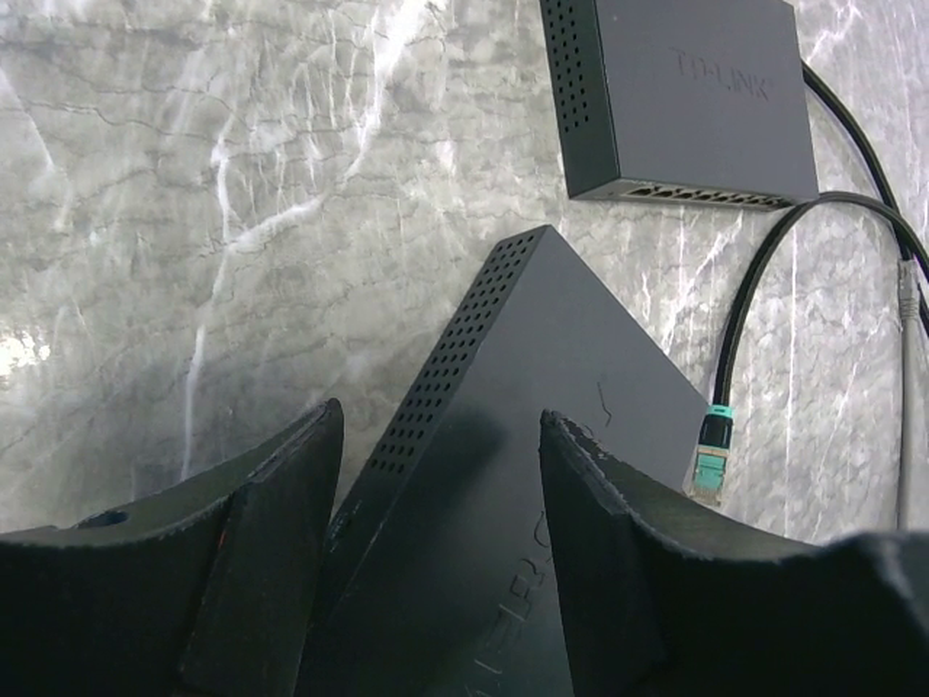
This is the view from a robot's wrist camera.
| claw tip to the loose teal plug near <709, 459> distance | 130 mm |
